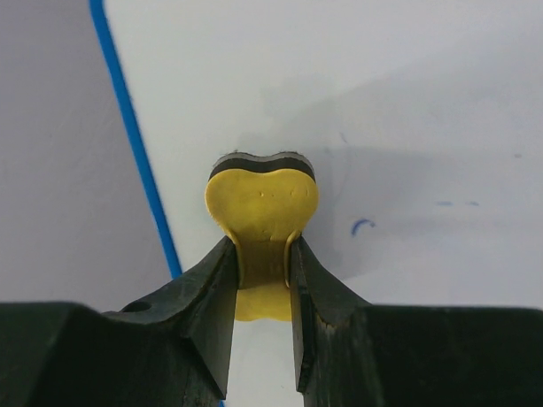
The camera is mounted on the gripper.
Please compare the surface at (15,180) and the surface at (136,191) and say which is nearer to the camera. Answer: the surface at (15,180)
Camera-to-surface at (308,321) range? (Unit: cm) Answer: approx. 7.4 centimeters
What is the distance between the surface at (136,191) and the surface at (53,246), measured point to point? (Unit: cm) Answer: approx. 13.5 centimeters
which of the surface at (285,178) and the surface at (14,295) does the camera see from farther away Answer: the surface at (14,295)
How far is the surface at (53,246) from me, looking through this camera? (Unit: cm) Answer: approx. 49.1 centimeters
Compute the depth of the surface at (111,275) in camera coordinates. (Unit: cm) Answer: approx. 54.5 centimeters
